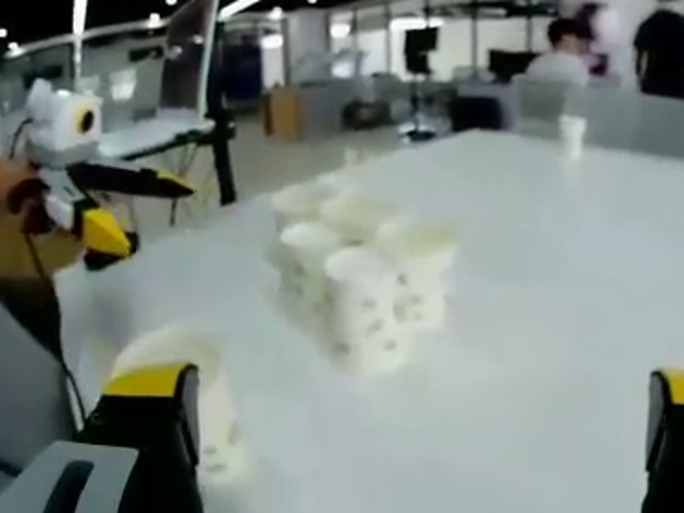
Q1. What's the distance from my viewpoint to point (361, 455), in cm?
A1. 23 cm

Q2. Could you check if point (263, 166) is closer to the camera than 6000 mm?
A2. yes

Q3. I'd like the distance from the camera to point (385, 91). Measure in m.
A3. 5.16 m

